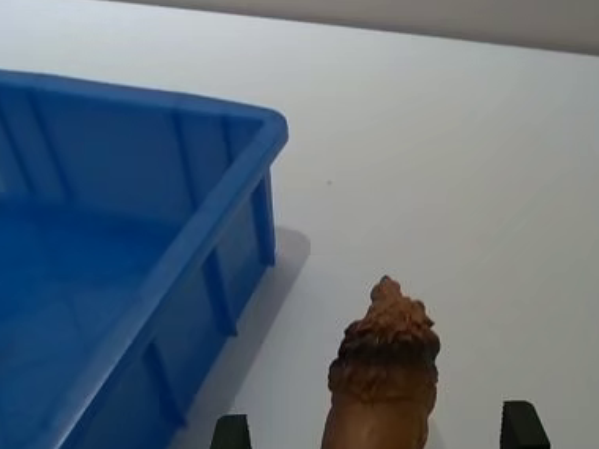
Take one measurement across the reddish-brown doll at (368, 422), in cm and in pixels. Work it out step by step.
Physical size: about 3.1 cm
Opposite edges: (328, 414), (428, 434)
Size in pixels = sqrt((428 - 328)^2 + (434 - 414)^2) = 102 px
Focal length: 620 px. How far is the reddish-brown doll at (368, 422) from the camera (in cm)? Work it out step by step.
Distance from the camera = focal length * physical size / size in pixels = 620 * 3.1 / 102 = 18.8 cm
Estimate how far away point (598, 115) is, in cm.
41.5
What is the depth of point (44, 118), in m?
0.290
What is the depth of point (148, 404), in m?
0.206
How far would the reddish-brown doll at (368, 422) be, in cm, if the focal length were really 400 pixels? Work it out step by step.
Distance from the camera = focal length * physical size / size in pixels = 400 * 3.1 / 102 = 12.2 cm
